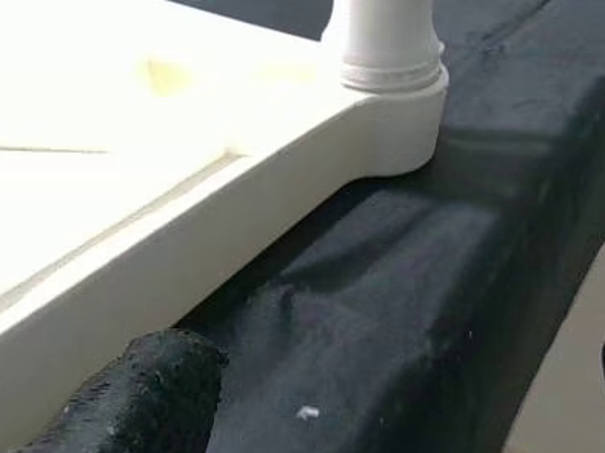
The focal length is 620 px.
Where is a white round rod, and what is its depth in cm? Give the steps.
Location: (381, 39)
Opposite edges: (334, 8), (431, 8)
Size in pixels = 431 - 334 = 97 px
Real size ≈ 3.3 cm
Depth = focal length * real size / size in pixels = 620 * 3.3 / 97 = 21.1 cm
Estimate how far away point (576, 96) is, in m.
0.328
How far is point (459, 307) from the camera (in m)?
0.198
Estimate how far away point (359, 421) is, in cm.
16.1
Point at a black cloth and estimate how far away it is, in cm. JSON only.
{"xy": [387, 336], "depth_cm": 18.6}
